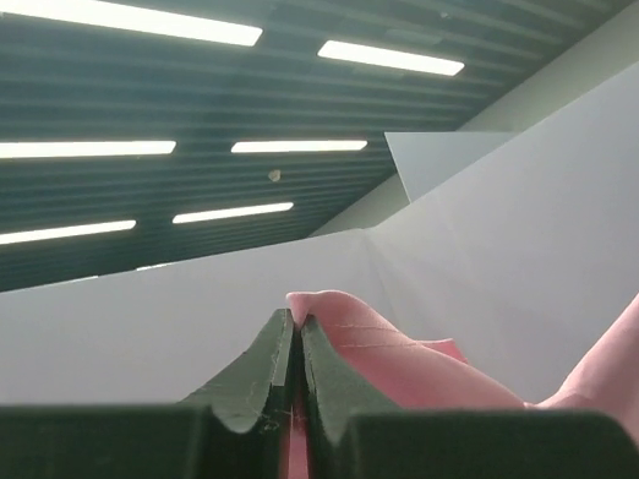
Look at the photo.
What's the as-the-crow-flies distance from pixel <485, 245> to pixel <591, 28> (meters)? 3.56m
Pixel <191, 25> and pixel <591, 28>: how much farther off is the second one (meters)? 1.43m
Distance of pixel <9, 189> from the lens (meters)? 2.68m
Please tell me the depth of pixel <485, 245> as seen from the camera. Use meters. 0.95m
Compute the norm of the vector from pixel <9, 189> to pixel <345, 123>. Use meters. 2.19m
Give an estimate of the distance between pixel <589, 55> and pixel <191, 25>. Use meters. 3.09m
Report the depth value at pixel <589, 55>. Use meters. 3.78m
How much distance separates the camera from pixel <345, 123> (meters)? 3.47m
